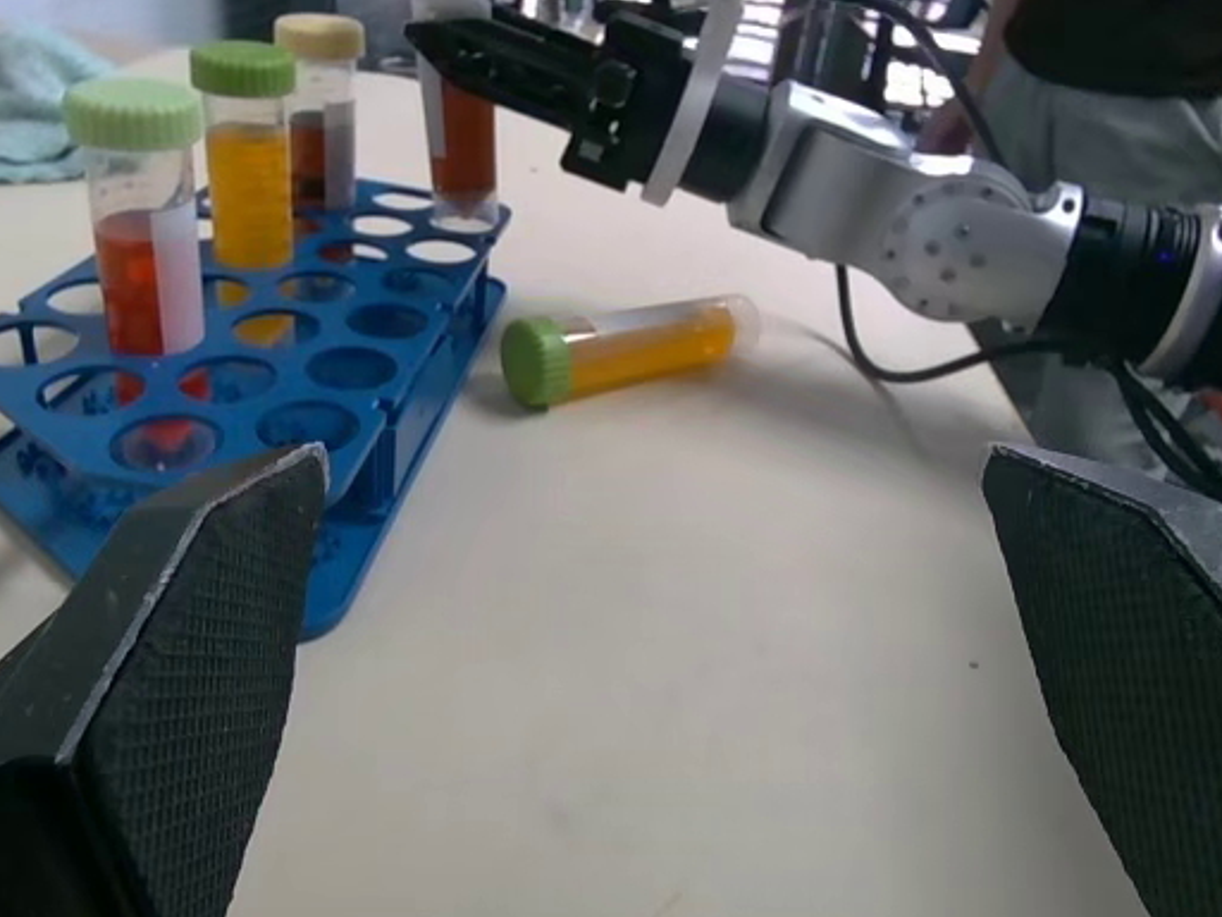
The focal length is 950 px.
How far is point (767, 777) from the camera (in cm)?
22.7
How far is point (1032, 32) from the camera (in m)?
1.030
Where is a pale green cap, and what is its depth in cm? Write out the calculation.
Pixel: (533, 349)
Endpoints: (537, 318), (537, 407)
Span in pixels = 407 - 318 = 89 px
Actual span ≈ 3.3 cm
Distance from the camera = focal length · actual span / span in pixels = 950 · 3.3 / 89 = 35.2 cm
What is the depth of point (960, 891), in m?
0.206
